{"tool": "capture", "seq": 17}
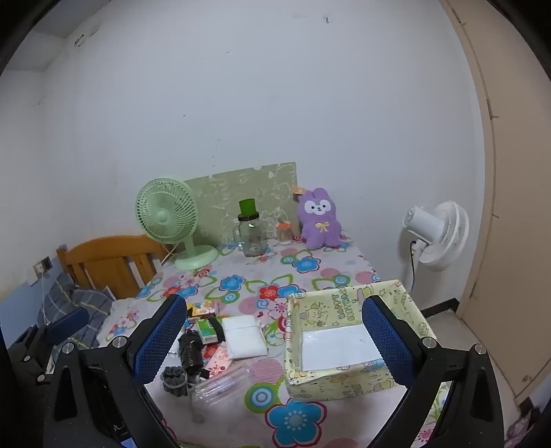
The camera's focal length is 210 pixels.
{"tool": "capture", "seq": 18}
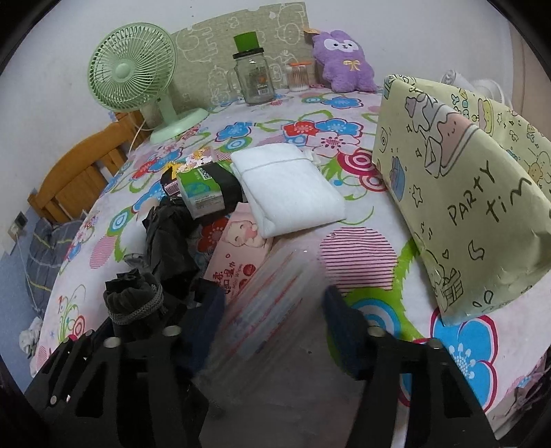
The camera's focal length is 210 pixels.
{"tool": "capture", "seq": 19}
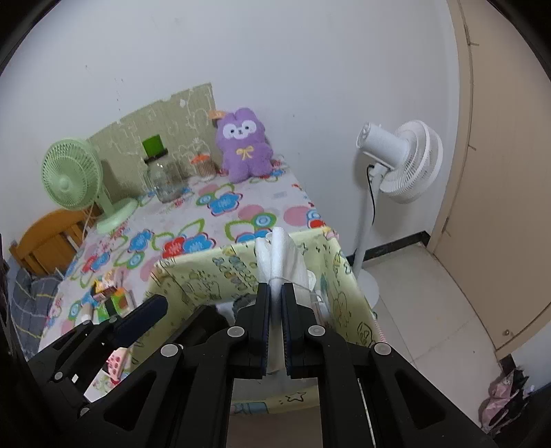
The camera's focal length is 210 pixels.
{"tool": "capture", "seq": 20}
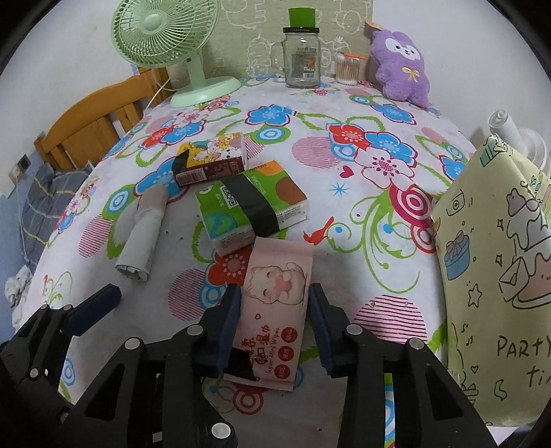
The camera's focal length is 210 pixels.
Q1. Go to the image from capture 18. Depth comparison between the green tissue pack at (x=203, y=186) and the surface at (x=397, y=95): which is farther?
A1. The green tissue pack at (x=203, y=186).

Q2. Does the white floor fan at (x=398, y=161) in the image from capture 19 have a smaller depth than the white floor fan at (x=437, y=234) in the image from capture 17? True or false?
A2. True.

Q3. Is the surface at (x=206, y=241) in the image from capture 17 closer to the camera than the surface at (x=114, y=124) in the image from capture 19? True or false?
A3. False.

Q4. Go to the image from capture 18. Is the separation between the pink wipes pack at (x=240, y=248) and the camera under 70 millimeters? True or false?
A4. False.

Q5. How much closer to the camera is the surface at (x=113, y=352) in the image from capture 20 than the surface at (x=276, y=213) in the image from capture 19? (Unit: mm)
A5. 303 millimeters.

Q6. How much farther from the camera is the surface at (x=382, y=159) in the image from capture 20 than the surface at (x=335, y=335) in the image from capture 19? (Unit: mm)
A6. 128 millimeters.

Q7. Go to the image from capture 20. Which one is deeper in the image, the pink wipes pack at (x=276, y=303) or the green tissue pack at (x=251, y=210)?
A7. The green tissue pack.

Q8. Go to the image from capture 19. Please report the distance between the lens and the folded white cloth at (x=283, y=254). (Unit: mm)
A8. 127 millimeters.

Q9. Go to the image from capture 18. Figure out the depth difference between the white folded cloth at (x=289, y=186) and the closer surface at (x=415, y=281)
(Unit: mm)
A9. 32 millimeters.

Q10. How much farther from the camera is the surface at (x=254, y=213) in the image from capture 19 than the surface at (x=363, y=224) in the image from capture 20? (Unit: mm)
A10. 266 millimeters.

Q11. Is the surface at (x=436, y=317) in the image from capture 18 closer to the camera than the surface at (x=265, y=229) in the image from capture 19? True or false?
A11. True.

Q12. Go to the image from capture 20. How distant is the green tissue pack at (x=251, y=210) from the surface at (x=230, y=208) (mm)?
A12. 15 millimeters.

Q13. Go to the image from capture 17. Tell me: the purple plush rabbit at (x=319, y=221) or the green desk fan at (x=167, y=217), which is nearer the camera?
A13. The green desk fan.

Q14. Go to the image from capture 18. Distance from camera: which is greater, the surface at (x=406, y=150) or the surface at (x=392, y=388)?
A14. The surface at (x=406, y=150).

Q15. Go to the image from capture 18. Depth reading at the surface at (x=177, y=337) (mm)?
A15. 71 millimeters.

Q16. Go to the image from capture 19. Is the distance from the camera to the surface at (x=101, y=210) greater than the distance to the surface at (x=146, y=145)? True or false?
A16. True.

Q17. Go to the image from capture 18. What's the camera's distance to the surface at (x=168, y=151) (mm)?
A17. 362 millimeters.

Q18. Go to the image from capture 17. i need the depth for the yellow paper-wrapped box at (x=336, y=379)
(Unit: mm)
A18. 199 millimeters.

